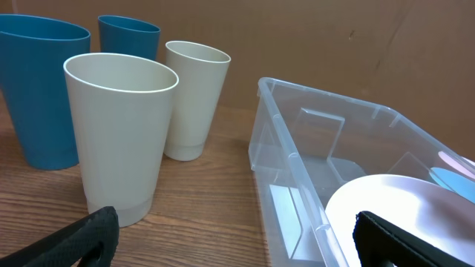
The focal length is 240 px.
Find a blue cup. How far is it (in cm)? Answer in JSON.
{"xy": [41, 41], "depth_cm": 22.1}
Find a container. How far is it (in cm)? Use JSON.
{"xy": [332, 138], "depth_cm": 45.8}
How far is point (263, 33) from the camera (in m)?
0.54
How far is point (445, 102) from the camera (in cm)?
64.4
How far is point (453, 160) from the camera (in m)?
0.34
